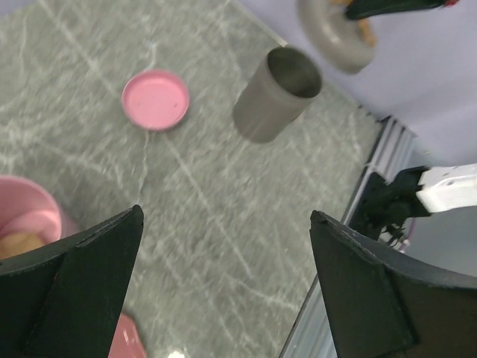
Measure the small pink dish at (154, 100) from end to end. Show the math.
True size: about 11.3 cm
Endpoints: (121, 99), (188, 99)
Apparent size = 188 - 121 = 67 px
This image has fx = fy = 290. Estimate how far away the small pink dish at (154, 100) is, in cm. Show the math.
Distance from the camera = focal length * true size / apparent size = 290 * 11.3 / 67 = 48.9 cm
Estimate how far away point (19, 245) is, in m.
0.372
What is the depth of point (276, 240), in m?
0.528
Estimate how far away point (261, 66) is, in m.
0.454
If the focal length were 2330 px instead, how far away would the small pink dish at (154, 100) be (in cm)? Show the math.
Distance from the camera = focal length * true size / apparent size = 2330 * 11.3 / 67 = 393.0 cm
